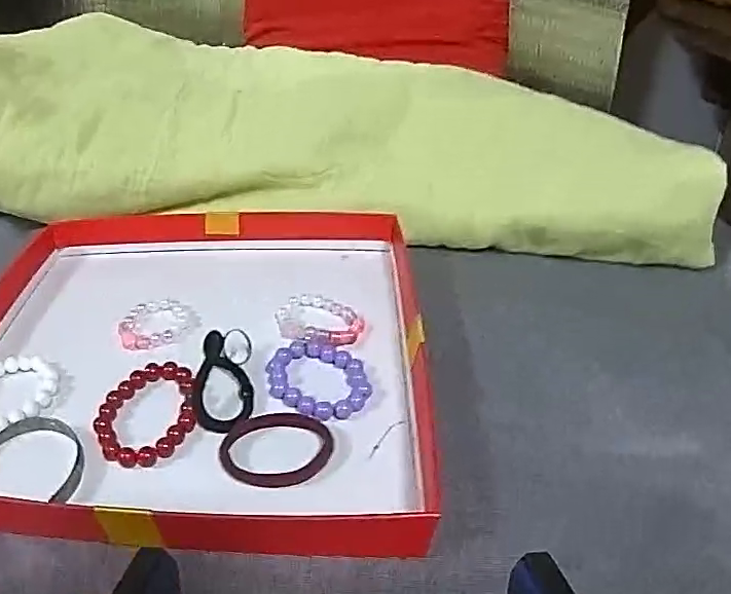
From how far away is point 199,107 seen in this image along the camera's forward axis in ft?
1.713

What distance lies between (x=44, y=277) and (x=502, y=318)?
1.072 feet

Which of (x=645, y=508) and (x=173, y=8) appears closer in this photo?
(x=645, y=508)

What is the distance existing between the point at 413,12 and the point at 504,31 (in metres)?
0.140

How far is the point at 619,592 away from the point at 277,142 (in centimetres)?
40.6

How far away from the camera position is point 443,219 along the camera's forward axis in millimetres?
480

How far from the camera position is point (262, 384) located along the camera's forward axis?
333 millimetres

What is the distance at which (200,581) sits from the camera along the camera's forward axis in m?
0.232

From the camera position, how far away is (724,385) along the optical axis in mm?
377

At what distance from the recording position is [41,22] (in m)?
0.981

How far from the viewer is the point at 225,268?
43.4 cm

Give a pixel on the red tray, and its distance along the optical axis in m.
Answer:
(411, 325), 0.357 m

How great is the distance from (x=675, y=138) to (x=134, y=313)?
1008 mm

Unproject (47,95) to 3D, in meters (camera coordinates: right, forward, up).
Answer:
(-0.293, 0.522, 0.200)

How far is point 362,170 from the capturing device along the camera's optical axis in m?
0.506

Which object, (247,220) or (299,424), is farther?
(247,220)

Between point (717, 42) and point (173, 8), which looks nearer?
point (717, 42)

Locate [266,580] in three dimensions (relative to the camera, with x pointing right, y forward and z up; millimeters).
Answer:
(-40, 235, -114)

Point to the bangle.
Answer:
(278,450)
